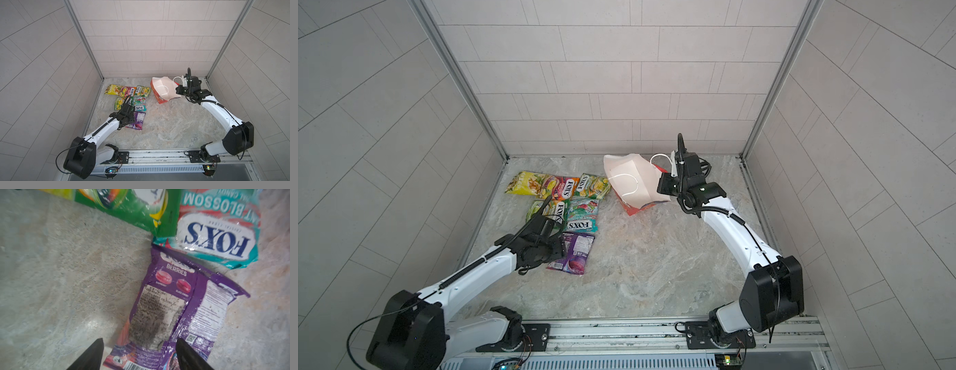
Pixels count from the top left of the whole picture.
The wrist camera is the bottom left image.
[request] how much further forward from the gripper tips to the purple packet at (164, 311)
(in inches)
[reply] Approximately 0.8 inches
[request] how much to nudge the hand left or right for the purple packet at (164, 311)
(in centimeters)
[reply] Right by 2.5 centimeters
